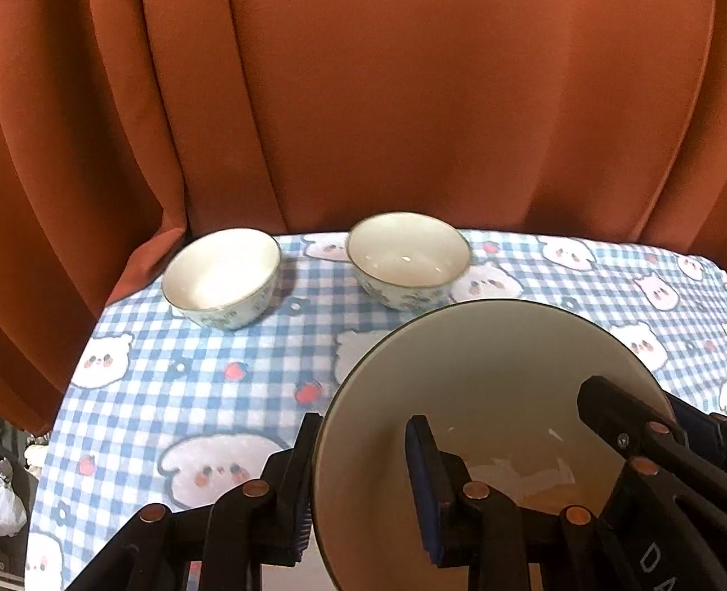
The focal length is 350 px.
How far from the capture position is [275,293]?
1.292 feet

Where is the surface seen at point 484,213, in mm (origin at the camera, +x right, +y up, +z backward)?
(172, 120, -465)

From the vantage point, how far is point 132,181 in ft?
1.319

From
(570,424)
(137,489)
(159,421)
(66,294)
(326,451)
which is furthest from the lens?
(66,294)

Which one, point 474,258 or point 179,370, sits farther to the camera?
point 474,258

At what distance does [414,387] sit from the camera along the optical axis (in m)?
0.124

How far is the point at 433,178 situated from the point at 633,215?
1.175 feet

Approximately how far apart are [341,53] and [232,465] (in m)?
0.404

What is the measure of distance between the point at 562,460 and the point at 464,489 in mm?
77

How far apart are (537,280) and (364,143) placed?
0.278 metres

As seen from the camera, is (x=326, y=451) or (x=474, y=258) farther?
(x=474, y=258)

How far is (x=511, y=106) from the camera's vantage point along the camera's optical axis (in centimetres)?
34.1

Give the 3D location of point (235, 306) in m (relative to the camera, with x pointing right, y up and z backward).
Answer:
(-0.112, -0.008, -0.289)

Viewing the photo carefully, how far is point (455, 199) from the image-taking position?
449 millimetres

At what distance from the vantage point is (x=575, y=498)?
10.3 centimetres

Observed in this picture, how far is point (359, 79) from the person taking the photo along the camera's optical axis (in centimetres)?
32.0

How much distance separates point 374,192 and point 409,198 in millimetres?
48

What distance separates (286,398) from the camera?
297 mm

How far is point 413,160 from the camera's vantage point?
0.403 metres

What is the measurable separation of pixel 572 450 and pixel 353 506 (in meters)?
0.095

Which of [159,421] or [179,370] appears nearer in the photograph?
[159,421]

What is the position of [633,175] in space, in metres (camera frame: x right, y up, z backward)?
(0.406, 0.197, -0.386)

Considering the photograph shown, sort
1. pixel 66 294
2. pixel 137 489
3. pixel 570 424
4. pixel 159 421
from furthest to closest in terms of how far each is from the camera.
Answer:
pixel 66 294 > pixel 159 421 > pixel 137 489 > pixel 570 424
